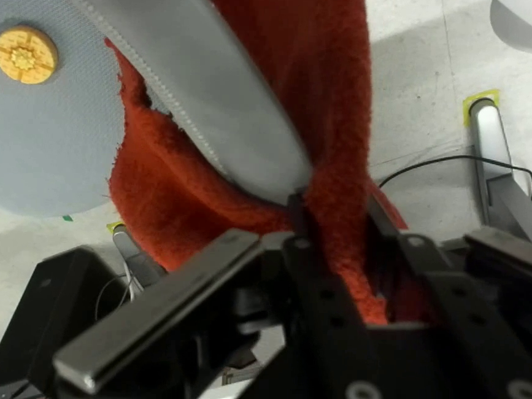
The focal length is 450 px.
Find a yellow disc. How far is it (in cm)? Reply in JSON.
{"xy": [26, 54], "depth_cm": 57.6}
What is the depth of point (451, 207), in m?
1.36
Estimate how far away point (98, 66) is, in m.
0.61
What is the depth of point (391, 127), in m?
1.21
